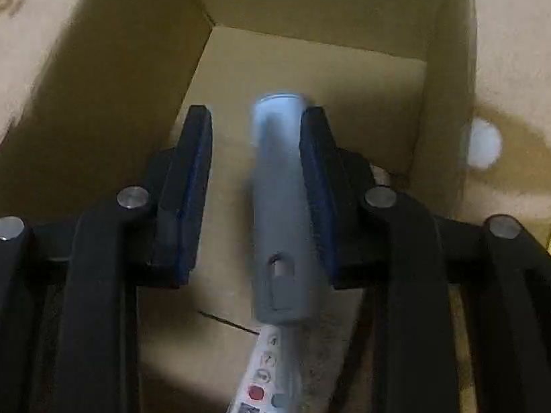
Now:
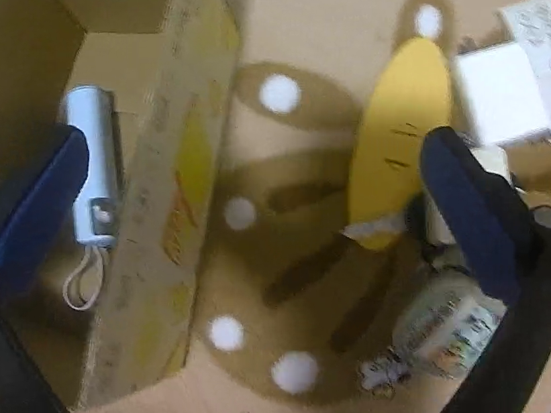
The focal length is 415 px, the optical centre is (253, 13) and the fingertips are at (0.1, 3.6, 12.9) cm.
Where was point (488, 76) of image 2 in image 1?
out of view
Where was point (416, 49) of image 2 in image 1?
out of view
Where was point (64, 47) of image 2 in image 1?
[185, 41]
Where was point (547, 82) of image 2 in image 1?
out of view
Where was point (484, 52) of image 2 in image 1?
out of view
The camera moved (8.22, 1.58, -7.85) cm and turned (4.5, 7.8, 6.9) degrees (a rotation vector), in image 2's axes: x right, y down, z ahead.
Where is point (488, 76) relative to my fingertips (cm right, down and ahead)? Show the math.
In image 1: out of view, so can't triangulate
Depth ≈ 22.3 cm
Right of the camera ≈ 14.5 cm
Down from the camera ≈ 3.9 cm
From the fingertips = (right, down, depth) - fingertips = (14.5, 3.9, 22.3) - (0.1, 3.6, 12.9) = (14.4, 0.3, 9.4) cm
Between the fingers? no
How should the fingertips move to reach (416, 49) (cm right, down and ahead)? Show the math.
In image 1: out of view, so can't triangulate
Depth ≈ 27.0 cm
Right of the camera ≈ 11.3 cm
Down from the camera ≈ 2.5 cm
From the fingertips = (right, down, depth) - fingertips = (11.3, 2.5, 27.0) - (0.1, 3.6, 12.9) = (11.2, -1.1, 14.1) cm
Between the fingers? no
